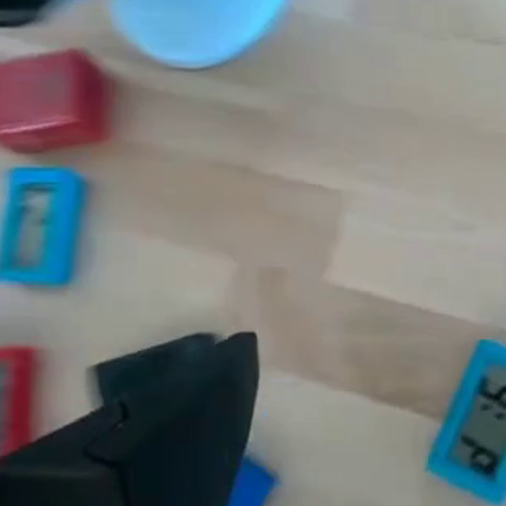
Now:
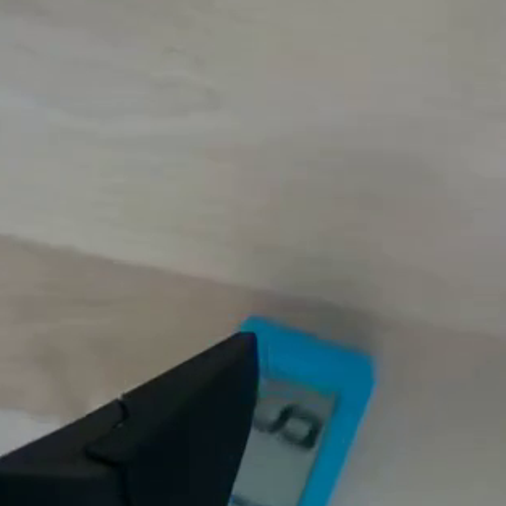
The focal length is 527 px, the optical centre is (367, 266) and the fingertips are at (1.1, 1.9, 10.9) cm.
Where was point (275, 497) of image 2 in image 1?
[493, 440]
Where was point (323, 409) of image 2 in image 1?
out of view
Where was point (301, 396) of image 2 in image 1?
out of view
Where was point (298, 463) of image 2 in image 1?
out of view
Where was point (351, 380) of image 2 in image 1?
out of view
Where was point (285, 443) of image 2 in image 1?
[500, 406]
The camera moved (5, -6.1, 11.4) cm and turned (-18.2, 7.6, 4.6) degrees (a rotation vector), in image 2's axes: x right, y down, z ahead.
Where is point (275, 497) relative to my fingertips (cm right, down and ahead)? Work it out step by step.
In image 1: (493, 440)
Lens distortion: small
With the camera's turn undone = (493, 440) rotated by (18.2, -7.6, -4.6) degrees = (422, 258)
Disparity in y = 258 - 497 = -239 px
Pixels from centre = 258 - 266 = -8 px
Depth = (focal length * move down - pixels from centre * move ahead) / disparity = (527 * (-6.1) - (-8) * 11.4) / (-239) = (-3214.7 - (-91.2)) / (-239) = -3123.5 / (-239) = 13.1 cm
Right of the camera = (x - centre x) * depth / focal length = (275 - 367) * 13.1 / 527 = -2.3 cm
Down from the camera = (y - centre y) * depth / focal length = (497 - 266) * 13.1 / 527 = 5.7 cm
From the fingertips = (right, down, depth) - fingertips = (-2.3, 5.7, 13.1) - (1.1, 1.9, 10.9) = (-3.4, 3.8, 2.2) cm
Between the fingers? no
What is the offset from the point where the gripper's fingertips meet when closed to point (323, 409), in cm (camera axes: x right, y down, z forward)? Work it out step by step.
In image 1: out of view, so can't triangulate
Depth: about 12.9 cm
Right of the camera = (x - centre x) * depth / focal length = (323 - 367) * 12.9 / 527 = -1.1 cm
Down from the camera = (y - centre y) * depth / focal length = (409 - 266) * 12.9 / 527 = 3.5 cm
From the fingertips = (right, down, depth) - fingertips = (-1.1, 3.5, 12.9) - (1.1, 1.9, 10.9) = (-2.2, 1.6, 2.0) cm
Between the fingers? no
